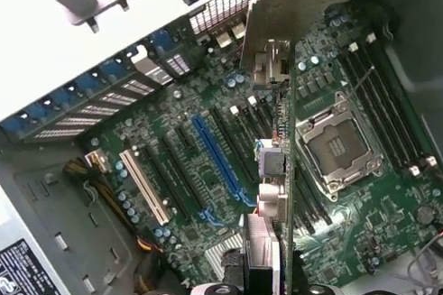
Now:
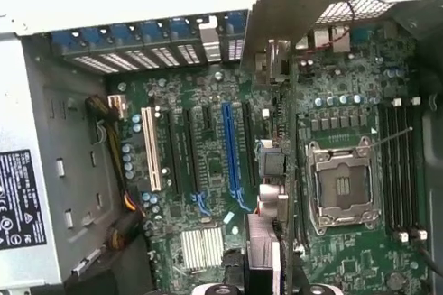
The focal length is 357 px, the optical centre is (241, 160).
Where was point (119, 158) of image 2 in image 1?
[120, 207]
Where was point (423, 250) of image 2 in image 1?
[438, 175]
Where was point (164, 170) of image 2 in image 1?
[165, 201]
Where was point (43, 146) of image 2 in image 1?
[35, 229]
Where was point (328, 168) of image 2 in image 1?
[316, 135]
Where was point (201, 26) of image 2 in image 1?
[133, 59]
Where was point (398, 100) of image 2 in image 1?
[353, 44]
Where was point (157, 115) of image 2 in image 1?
[136, 153]
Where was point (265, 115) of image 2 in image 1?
[235, 111]
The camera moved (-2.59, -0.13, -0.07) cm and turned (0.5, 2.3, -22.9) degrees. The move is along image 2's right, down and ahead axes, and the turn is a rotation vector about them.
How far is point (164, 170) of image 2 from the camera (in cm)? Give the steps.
In image 1: (165, 201)
Lens distortion: small
With the camera's turn undone = (165, 201) rotated by (-0.5, -2.3, 22.9) degrees = (139, 168)
Shift in x = 139 − 164 = -25 px
Pixels from centre = 139 − 241 = -102 px
Depth = (focal length × move right − pixels from centre × move ahead) ÷ shift = (357 × (-2.59) − (-102) × (-0.07)) ÷ (-25) = (-924.63 − 7.14) ÷ (-25) = -931.77 ÷ (-25) = 37.3 cm
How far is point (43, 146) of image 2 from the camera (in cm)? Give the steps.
In image 1: (35, 229)
Lens distortion: small
With the camera's turn undone = (35, 229) rotated by (-0.5, -2.3, 22.9) degrees = (4, 143)
Shift in x = 4 − 43 = -39 px
Pixels from centre = 4 − 241 = -237 px
Depth = (focal length × move right − pixels from centre × move ahead) ÷ shift = (357 × (-2.59) − (-237) × (-0.07)) ÷ (-39) = (-924.63 − 16.59) ÷ (-39) = -941.22 ÷ (-39) = 24.1 cm
